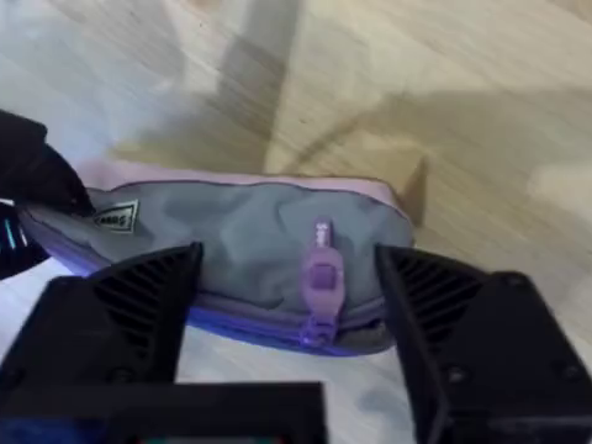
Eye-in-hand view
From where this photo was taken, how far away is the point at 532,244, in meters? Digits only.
0.255

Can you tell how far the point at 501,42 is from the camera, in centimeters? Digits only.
23.5

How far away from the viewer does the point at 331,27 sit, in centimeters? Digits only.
25.1

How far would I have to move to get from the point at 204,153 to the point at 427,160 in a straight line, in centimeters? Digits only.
13.5

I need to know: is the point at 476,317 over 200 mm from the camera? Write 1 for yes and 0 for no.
0

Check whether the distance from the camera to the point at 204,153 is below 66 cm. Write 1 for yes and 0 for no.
1

